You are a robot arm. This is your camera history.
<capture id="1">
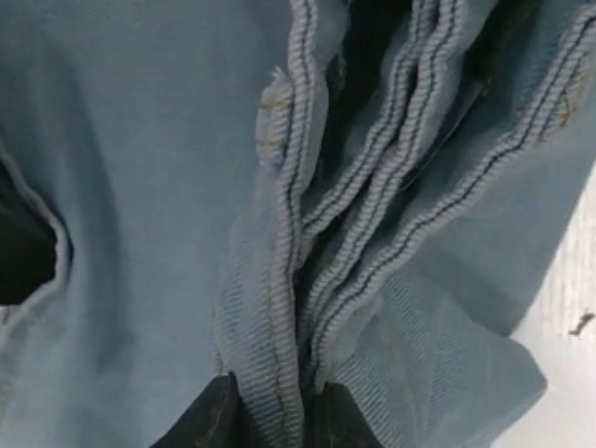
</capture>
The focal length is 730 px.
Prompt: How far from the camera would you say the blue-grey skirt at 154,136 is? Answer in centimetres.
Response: Looks like 27.2 cm.

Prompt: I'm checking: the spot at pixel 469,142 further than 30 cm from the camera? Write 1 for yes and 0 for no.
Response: 0

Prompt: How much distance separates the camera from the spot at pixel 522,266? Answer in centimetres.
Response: The spot at pixel 522,266 sits about 27.9 cm away.

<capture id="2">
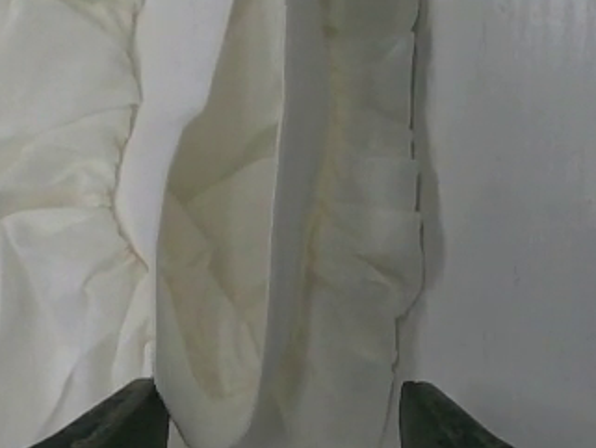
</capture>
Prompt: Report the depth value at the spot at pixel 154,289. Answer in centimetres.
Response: Around 15.4 cm.

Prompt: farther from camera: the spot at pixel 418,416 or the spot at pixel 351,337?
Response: the spot at pixel 351,337

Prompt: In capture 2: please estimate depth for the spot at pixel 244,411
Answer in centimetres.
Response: I'd estimate 15.4 cm.

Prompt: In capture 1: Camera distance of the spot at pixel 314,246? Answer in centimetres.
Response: 13.9 cm.

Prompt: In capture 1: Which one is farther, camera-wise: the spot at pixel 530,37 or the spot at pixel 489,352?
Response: The spot at pixel 489,352 is the farther one.

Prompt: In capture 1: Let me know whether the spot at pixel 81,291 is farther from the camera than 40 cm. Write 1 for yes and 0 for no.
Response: 0

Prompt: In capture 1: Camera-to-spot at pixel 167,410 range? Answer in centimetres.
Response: Approximately 28.4 cm.

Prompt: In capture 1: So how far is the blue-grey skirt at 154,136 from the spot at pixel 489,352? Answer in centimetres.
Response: ~14.6 cm

